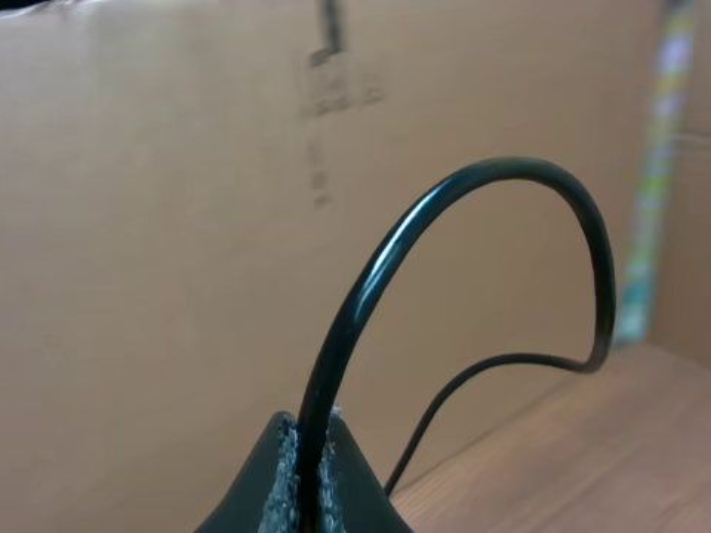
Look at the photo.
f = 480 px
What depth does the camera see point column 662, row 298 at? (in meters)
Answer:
about 1.008 meters
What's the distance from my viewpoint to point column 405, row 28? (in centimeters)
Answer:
about 53.6 centimeters
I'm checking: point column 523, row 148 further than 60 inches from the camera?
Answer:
no
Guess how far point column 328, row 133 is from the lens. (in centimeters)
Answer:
about 52.4 centimeters
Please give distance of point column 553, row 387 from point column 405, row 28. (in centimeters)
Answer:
about 74.0 centimeters
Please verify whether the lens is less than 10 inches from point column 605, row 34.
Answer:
no
